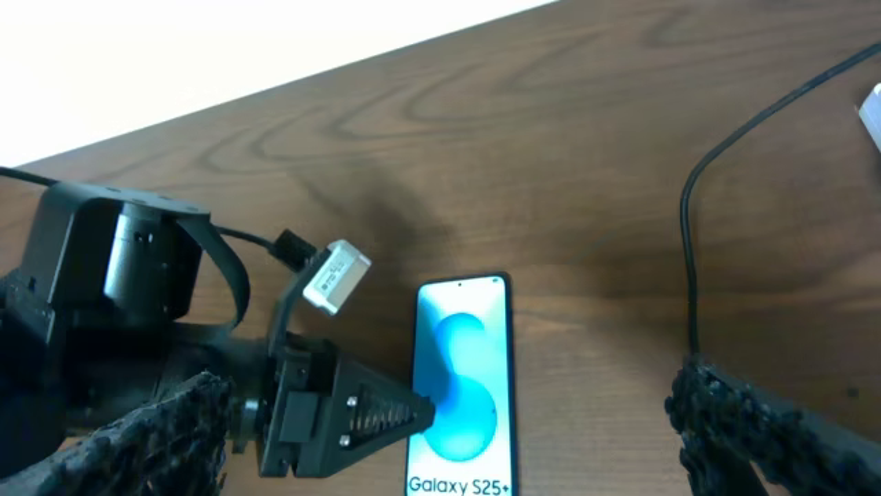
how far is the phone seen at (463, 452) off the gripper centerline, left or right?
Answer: right: 1.7 centimeters
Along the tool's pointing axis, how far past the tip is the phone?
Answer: 14.1 centimeters
